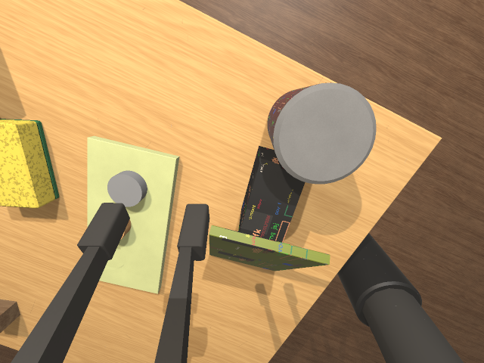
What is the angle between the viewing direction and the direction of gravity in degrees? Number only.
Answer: 20
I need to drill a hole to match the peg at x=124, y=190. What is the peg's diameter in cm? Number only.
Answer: 4.3
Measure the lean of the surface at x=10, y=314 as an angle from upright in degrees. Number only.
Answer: 0
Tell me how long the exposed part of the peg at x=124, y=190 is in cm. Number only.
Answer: 1.5
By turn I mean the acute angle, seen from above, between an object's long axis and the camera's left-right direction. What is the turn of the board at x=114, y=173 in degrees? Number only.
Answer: 77
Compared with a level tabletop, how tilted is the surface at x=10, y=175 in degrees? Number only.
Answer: 0
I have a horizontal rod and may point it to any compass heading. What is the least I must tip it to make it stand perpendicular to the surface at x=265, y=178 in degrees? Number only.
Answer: 90
